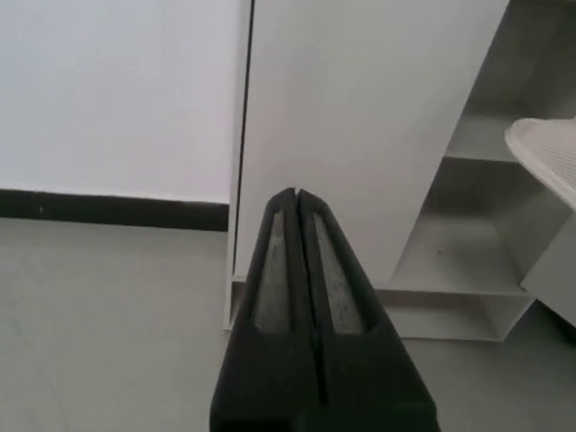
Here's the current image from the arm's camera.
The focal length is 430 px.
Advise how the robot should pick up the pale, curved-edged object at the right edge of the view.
Approach its rim slowly and close the gripper gently on the edge so it doesn't tip or slip.
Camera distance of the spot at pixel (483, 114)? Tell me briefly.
Approximately 69.1 centimetres.
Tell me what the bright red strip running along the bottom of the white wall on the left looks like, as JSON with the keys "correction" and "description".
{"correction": "The strip is black, not red.", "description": "a dark, flat horizontal band between the white wall and the floor"}
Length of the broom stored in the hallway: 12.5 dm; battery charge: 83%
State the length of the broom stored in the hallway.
12.5 dm
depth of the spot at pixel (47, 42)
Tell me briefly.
Maybe 64.0 centimetres.
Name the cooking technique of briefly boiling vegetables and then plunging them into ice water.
Blanching
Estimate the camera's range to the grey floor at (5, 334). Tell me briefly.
I'd say 63.7 centimetres.
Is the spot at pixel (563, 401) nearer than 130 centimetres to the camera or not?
yes
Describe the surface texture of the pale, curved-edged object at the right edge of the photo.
It has fine lines or ridges running across its light surface.
